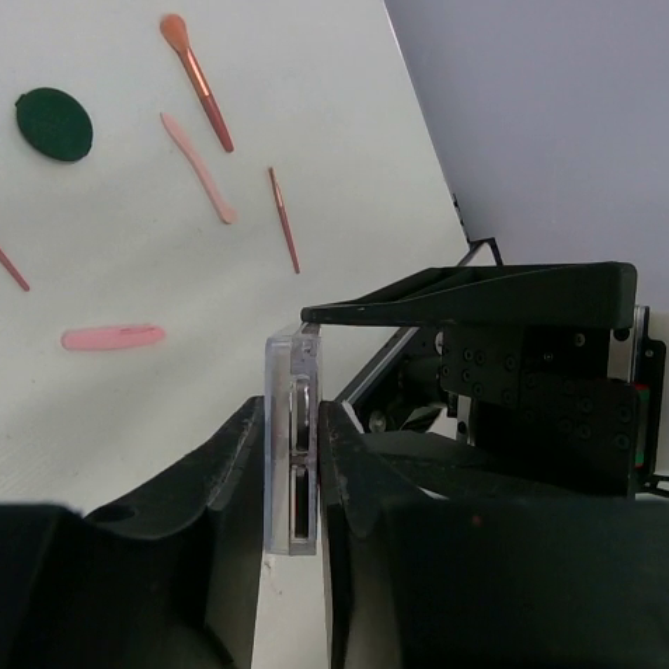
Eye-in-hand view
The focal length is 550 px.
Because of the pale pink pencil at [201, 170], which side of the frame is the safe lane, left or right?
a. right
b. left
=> a.
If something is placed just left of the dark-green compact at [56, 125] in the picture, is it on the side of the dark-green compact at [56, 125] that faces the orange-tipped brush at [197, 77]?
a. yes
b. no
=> b.
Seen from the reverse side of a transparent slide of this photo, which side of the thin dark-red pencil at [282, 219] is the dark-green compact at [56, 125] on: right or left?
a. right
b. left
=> a.
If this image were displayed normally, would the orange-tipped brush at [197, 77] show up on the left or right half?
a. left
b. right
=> a.
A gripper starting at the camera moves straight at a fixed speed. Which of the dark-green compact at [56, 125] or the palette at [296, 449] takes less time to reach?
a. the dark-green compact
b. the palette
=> b.
